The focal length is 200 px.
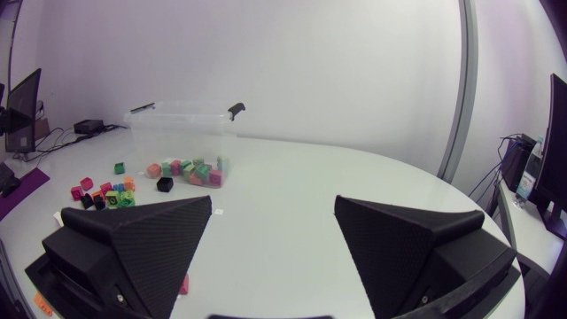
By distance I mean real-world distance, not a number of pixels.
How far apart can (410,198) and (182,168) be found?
0.58 metres

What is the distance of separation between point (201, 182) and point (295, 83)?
1.609 ft

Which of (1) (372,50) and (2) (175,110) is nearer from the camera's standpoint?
(2) (175,110)

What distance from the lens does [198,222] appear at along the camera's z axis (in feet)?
0.28

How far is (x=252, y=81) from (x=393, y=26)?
613 millimetres

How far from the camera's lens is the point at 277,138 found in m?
0.81

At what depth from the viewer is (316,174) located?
554 millimetres

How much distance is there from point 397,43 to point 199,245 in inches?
35.01

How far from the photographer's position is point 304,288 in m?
0.23

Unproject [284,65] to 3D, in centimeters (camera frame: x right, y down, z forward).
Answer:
(3.5, -31.2, 70.1)

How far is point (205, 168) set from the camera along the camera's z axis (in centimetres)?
43.4

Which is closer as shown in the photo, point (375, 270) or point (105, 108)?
point (375, 270)

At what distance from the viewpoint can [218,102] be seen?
534mm

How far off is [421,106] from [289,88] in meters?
0.57

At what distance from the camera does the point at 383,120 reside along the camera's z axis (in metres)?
0.73

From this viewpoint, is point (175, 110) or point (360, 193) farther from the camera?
point (175, 110)

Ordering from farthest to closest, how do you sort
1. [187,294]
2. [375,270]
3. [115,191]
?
[115,191] > [187,294] > [375,270]

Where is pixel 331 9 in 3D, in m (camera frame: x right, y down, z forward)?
(0.208, -0.518, 0.594)

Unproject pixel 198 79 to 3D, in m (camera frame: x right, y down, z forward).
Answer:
(-0.319, -0.289, 0.754)

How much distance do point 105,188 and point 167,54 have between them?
63.3cm

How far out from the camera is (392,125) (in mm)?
731

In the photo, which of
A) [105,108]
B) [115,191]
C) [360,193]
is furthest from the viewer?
[105,108]

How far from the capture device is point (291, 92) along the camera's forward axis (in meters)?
0.74
